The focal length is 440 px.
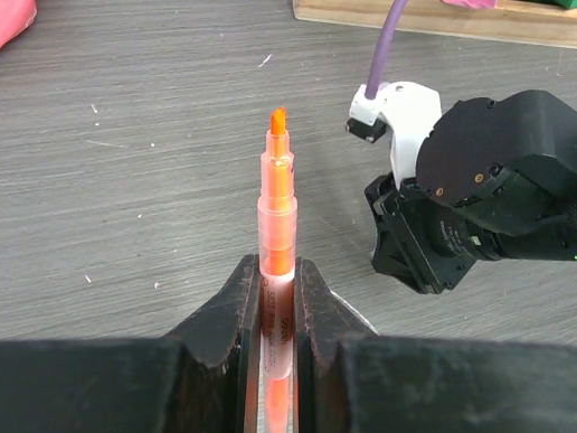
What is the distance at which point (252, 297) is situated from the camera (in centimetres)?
10.9

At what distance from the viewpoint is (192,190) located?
0.41m

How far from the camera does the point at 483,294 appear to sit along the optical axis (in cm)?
44.3

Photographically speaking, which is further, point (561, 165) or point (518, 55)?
point (518, 55)

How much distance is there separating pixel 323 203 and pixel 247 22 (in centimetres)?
22.7

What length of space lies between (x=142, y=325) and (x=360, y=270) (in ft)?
0.67

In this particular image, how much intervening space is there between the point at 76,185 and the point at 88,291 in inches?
3.84

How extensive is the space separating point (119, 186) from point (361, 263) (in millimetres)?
238

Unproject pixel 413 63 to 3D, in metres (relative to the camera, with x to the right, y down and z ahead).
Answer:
(0.149, -0.184, 0.527)

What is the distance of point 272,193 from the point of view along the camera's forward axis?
0.351 ft

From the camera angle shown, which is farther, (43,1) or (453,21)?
(453,21)

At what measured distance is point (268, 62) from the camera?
1.576 ft

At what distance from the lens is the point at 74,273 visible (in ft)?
1.19

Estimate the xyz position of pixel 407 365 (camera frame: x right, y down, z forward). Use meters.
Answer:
(0.009, 0.012, 0.034)

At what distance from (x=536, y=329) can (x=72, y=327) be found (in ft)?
1.43

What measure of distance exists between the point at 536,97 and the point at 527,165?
0.102ft

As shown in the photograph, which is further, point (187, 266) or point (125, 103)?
point (125, 103)

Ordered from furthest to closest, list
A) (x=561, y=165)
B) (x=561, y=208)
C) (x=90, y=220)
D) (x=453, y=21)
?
(x=453, y=21), (x=90, y=220), (x=561, y=208), (x=561, y=165)

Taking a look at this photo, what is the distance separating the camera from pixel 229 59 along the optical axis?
470 mm

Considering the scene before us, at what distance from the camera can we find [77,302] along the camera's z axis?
0.36 metres

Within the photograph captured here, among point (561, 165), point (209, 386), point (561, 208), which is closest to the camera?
point (209, 386)

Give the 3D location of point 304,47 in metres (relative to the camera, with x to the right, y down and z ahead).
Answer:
(0.018, -0.192, 0.498)

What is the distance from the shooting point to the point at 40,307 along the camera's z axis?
349 millimetres
